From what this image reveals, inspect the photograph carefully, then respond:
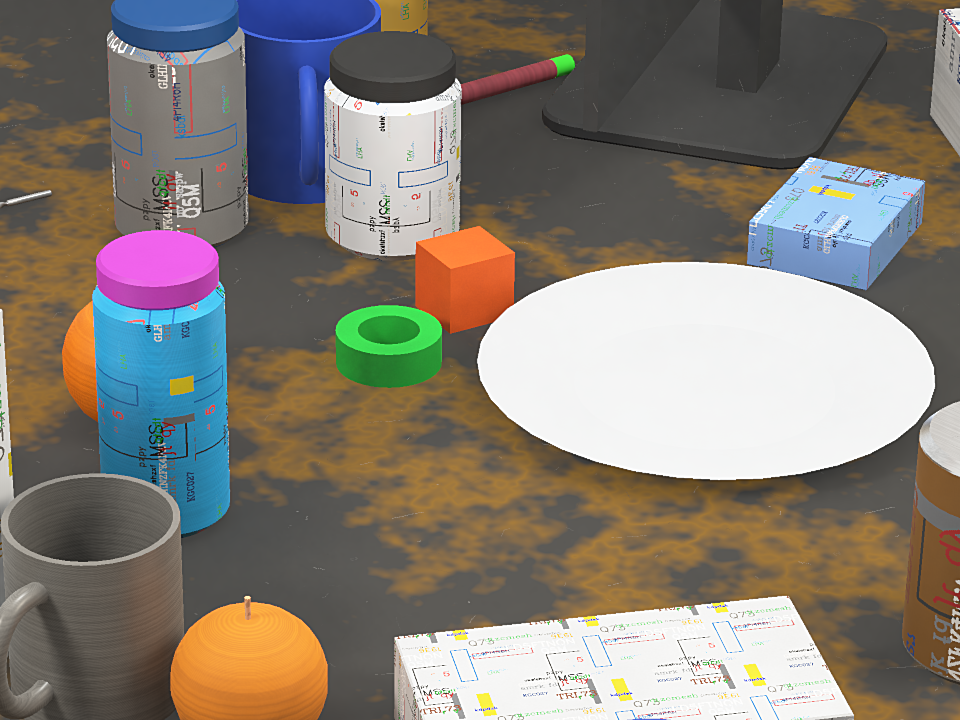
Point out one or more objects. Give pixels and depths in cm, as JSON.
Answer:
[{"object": "block", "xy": [464, 278], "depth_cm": 171.6}]

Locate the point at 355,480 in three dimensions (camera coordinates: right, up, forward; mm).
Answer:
(-60, -58, 1592)

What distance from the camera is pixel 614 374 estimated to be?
1.682m

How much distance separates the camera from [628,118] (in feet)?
6.394

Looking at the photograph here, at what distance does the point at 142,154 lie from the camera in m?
1.775

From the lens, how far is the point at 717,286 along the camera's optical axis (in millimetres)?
1752

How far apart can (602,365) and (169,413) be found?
27.8 cm

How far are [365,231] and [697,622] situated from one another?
451 mm

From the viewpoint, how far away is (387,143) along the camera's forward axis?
1761 millimetres

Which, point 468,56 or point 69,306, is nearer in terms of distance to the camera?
point 69,306

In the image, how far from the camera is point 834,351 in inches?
66.93

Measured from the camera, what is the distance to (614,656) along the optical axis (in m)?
1.383

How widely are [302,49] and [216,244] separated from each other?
0.118 metres

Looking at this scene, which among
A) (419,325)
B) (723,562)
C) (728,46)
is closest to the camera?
(723,562)

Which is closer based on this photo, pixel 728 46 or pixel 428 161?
pixel 428 161

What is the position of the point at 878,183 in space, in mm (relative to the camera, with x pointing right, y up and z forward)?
(222, 98, 1833)

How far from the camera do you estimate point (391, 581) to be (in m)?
1.512

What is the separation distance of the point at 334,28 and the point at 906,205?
0.347m
